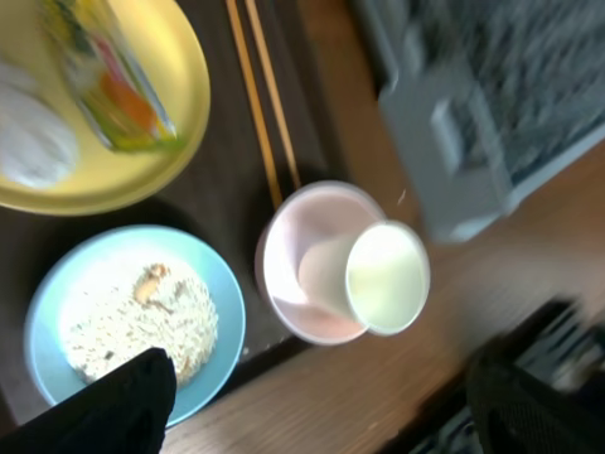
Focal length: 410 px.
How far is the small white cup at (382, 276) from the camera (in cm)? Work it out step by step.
Real span ≈ 9.4 cm
Edge pixels: (317, 245), (426, 297)
Apparent span = √((426 − 317)² + (297 − 245)²) = 121 px
Depth = focal length × real span / apparent span = 410 × 9.4 / 121 = 31.9 cm
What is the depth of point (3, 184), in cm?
24.6
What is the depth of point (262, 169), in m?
0.340
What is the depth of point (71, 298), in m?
0.249
